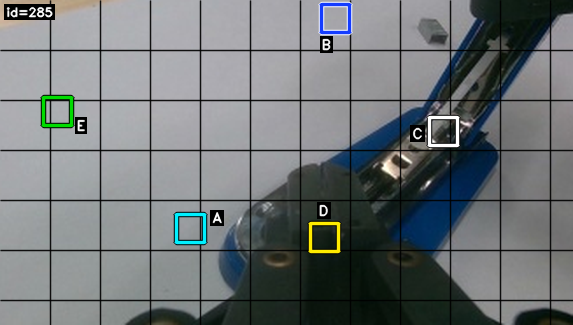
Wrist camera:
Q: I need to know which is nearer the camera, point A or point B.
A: Point A
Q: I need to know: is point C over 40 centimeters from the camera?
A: No
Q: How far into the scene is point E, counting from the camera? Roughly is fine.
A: 17 centimeters
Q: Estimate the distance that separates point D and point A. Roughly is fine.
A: 8 centimeters
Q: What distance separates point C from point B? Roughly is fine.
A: 16 centimeters
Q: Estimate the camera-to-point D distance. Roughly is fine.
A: 8 centimeters
